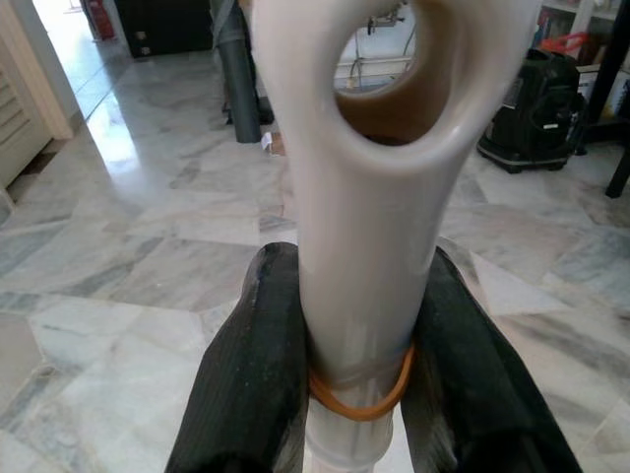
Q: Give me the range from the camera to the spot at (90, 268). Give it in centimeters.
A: 123.5 cm
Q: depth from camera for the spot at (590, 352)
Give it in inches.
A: 36.0 in
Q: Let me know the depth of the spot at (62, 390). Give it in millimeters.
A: 914 mm
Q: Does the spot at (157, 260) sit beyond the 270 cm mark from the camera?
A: no
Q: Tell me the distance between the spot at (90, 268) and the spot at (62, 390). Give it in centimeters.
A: 42.5 cm
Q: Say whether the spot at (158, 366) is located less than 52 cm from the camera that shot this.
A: no
